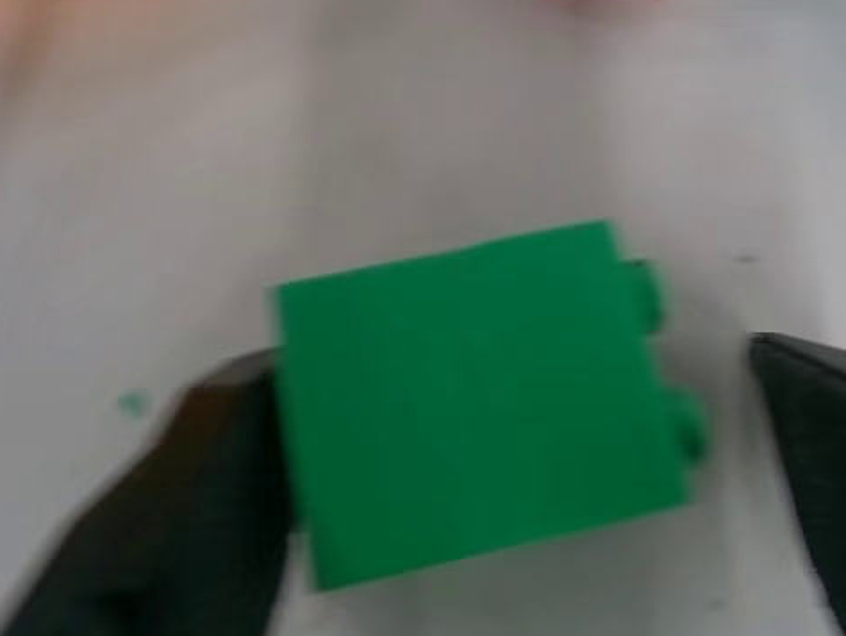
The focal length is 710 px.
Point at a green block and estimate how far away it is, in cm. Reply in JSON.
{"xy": [484, 395], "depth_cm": 8.1}
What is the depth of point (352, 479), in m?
0.078
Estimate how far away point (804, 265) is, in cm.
11.4
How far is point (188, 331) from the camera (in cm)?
10.6
